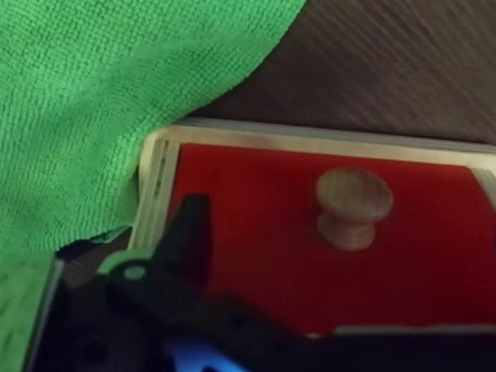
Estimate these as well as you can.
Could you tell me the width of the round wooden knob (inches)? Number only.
0.8
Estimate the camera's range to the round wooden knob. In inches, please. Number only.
6.8
